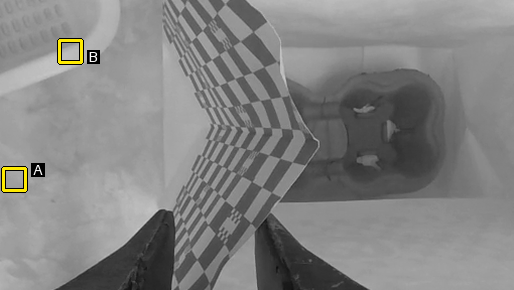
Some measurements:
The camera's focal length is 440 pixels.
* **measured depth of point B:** 10.7 inches
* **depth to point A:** 14.2 inches
